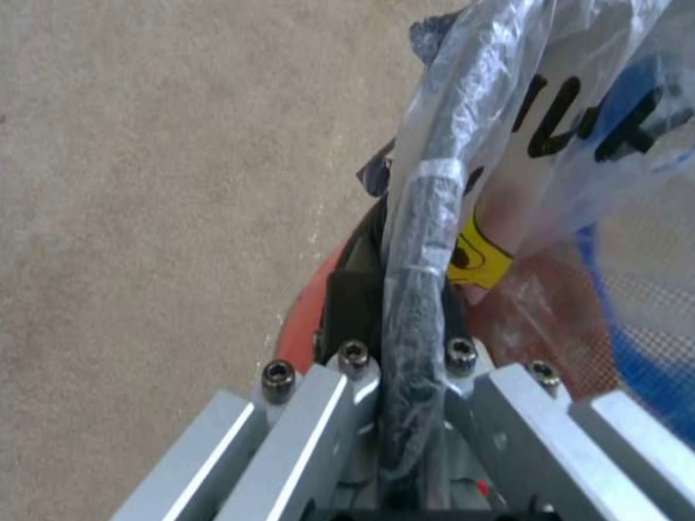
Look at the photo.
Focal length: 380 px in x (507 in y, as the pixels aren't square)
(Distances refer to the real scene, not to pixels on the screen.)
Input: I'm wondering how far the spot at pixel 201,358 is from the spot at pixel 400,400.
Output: 37.1 centimetres
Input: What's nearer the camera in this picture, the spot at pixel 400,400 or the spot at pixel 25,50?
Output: the spot at pixel 400,400
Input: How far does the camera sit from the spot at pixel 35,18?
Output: 46.4 centimetres
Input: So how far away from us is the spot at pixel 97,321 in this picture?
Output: 39.4 centimetres
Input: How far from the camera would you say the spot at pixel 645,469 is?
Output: 6.6 centimetres
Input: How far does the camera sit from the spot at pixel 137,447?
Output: 38.0 centimetres
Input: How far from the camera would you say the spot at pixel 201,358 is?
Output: 41.3 centimetres
